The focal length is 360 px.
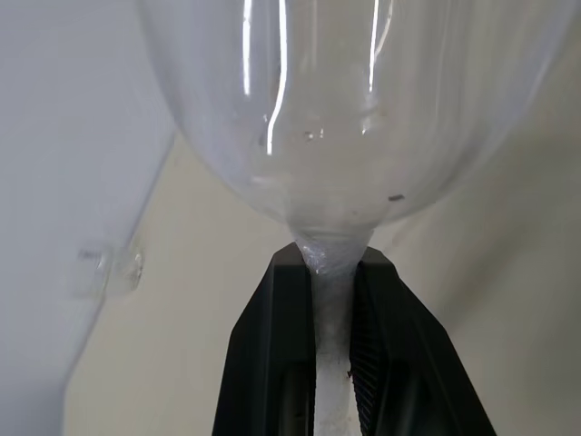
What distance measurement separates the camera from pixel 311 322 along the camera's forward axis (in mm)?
64

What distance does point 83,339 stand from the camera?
2.301 ft

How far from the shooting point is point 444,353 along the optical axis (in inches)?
2.44

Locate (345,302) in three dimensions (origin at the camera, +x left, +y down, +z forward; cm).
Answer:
(-1.3, 1.8, 7.6)

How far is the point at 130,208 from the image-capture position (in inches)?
22.56

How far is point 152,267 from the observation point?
1.631 ft

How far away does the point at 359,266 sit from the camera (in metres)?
0.077

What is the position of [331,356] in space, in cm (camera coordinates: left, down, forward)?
(-1.0, 3.1, 7.9)

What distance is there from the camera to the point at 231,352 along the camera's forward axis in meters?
0.063

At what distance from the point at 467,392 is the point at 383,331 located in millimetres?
16

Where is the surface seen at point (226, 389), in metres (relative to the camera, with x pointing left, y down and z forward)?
(0.010, 0.028, 0.059)

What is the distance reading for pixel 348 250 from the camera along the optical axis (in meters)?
0.074

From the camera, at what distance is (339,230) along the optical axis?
7.3 cm
